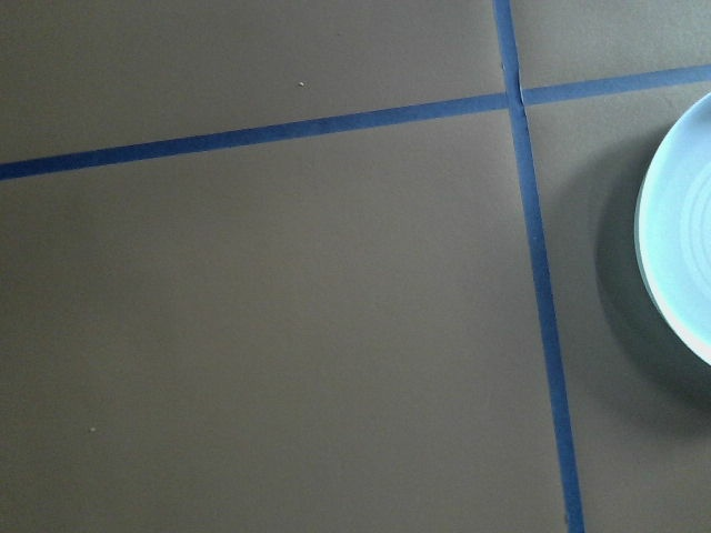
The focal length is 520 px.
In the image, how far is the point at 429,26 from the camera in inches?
12.19

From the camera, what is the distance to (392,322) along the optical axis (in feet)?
1.001

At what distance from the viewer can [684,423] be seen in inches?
12.78

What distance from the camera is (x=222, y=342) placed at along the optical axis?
0.295m

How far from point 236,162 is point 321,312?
98mm

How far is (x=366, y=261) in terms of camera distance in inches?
11.97

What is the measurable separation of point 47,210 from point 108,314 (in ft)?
0.217

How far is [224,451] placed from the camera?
29.5 centimetres

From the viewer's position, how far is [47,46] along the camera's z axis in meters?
0.288

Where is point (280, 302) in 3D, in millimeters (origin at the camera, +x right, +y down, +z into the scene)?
(-43, 15, 299)

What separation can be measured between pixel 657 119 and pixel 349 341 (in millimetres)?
234

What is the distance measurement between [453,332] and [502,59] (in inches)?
6.61

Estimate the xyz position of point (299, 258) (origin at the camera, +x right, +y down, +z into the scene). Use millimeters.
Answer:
(-32, -10, 300)

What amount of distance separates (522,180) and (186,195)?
19.8 centimetres

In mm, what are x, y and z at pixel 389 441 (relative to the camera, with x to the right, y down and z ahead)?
(20, 96, 304)

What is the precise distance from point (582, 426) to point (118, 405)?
27.1cm

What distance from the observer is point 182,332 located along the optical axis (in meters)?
0.293

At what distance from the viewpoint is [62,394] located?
0.939 feet
